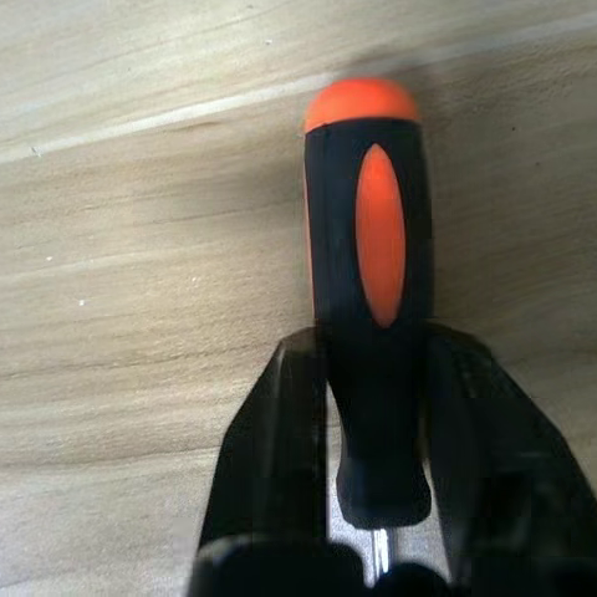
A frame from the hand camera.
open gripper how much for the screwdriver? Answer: About 2.0 centimeters.
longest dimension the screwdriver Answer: About 8.9 centimeters.
